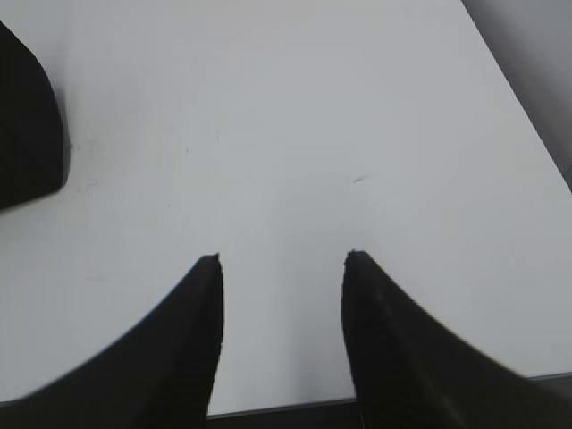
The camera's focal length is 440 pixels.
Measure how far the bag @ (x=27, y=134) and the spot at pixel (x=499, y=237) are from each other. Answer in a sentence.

It's about 38.2 cm.

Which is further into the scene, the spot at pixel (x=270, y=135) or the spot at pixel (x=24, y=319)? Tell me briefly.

Looks like the spot at pixel (x=270, y=135).

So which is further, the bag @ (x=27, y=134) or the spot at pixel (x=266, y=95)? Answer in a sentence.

I'd go with the spot at pixel (x=266, y=95).

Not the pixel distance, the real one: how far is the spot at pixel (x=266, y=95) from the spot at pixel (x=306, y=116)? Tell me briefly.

Best guess: 4.9 cm.

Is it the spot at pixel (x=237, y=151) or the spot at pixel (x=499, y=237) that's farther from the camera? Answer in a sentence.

My answer is the spot at pixel (x=237, y=151).

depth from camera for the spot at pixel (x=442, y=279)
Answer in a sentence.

That's 32.6 cm.

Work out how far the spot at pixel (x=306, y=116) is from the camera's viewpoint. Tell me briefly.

Around 42.0 cm.

